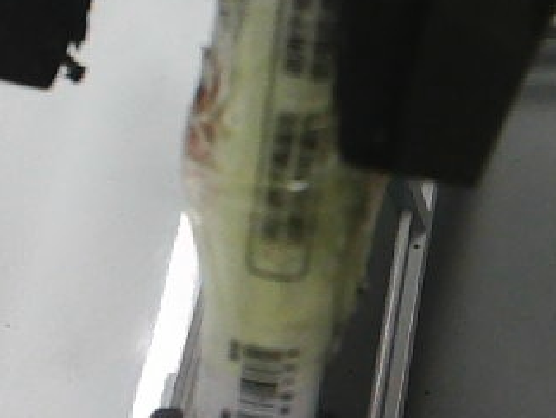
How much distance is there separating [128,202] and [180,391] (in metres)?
0.06

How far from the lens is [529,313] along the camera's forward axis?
1082 mm

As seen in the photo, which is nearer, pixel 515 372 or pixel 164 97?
pixel 164 97

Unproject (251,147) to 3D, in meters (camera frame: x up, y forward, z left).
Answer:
(0.006, 0.080, 0.003)

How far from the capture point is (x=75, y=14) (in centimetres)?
9.4

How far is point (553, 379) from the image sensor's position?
103.5 centimetres

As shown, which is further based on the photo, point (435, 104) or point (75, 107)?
point (75, 107)

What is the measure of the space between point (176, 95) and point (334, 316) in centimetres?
20.1

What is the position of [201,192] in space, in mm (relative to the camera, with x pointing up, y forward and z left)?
(2, 86, 8)

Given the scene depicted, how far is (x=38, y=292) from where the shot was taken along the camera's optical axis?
0.793ft

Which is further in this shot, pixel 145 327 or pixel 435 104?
pixel 145 327

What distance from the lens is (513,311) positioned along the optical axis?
1087 millimetres

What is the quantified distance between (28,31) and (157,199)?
173mm

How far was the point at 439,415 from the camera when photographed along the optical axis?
3.425 ft

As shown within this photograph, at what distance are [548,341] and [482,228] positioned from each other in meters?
0.17

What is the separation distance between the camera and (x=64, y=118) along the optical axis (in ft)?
0.86

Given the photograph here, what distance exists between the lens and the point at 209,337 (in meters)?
0.09

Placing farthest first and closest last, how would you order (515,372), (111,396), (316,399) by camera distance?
(515,372), (111,396), (316,399)

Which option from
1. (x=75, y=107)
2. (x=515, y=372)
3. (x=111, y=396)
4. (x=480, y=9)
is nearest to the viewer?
(x=480, y=9)

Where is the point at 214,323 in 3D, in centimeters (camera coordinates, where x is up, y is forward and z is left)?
(-1.2, 8.9, 0.7)

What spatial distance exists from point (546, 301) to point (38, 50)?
106.3cm

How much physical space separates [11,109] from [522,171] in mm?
1014

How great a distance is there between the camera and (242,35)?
77 mm
